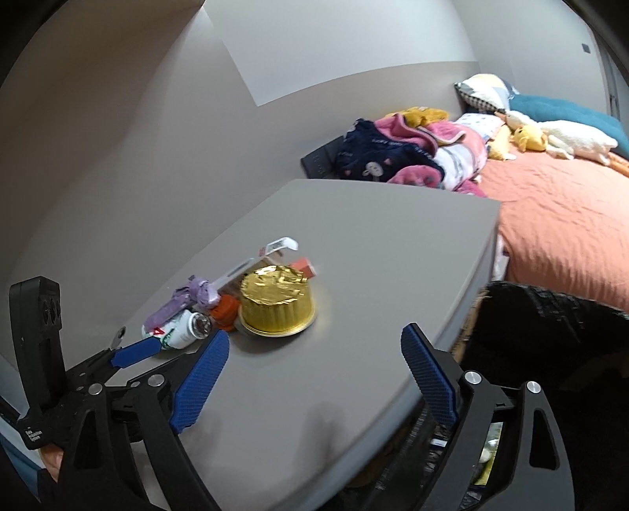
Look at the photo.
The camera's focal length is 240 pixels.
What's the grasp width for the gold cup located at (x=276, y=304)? about 69 millimeters
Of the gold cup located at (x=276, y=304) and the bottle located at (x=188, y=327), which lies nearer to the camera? the gold cup
